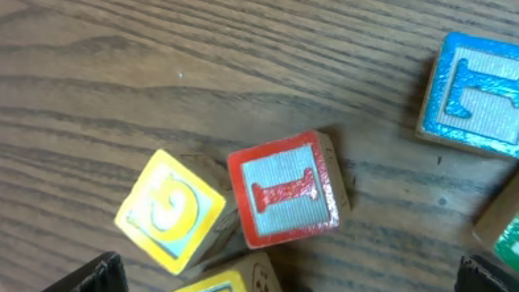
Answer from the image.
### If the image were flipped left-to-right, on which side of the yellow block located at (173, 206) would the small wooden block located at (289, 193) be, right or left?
left

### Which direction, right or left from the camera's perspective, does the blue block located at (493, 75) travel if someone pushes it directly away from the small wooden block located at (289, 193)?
right

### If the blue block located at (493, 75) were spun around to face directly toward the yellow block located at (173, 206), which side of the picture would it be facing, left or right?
left

